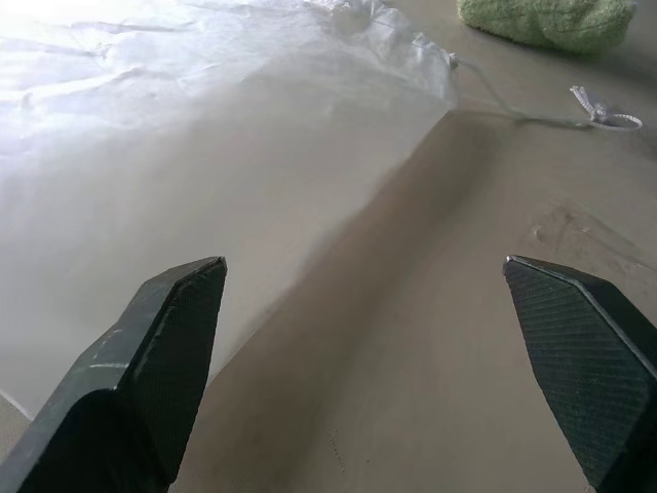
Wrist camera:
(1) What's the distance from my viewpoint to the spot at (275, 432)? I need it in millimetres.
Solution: 116 millimetres
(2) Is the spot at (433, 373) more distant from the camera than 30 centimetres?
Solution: no
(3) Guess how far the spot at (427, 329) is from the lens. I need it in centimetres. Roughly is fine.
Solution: 15 centimetres
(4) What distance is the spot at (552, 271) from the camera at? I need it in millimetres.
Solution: 83 millimetres
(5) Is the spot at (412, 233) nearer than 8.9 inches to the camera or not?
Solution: yes
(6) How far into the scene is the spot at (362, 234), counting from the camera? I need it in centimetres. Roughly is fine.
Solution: 17 centimetres
